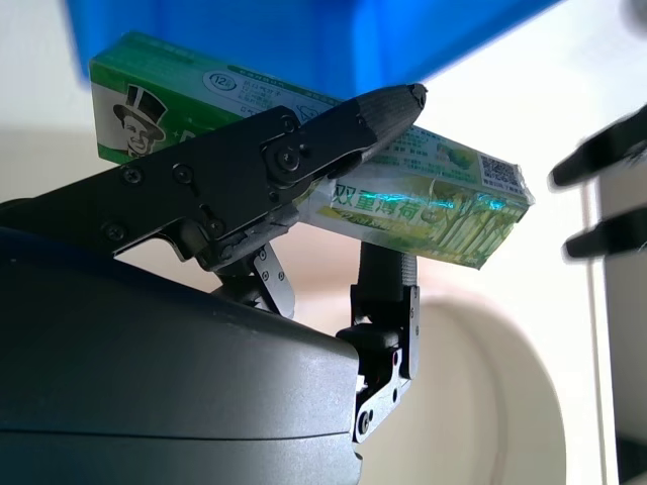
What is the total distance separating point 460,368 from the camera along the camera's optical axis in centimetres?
88.0

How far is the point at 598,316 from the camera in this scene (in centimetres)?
84.7

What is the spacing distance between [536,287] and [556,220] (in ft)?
0.550

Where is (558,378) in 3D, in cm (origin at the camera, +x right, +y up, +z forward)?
(45.8, -27.3, 79.6)

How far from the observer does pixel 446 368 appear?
0.869m

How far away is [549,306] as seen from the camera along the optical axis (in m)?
0.832

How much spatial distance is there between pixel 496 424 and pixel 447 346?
0.218 meters

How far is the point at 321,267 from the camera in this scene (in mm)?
747

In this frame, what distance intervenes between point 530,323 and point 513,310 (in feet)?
0.148

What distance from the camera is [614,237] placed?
0.216 metres

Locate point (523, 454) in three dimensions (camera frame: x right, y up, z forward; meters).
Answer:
(0.419, -0.462, 0.863)

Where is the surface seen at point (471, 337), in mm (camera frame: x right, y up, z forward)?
(314, -212, 890)

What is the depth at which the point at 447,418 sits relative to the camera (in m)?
0.851

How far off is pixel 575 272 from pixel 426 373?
396 millimetres

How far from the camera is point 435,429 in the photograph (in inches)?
32.94

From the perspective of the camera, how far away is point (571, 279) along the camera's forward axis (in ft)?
2.818
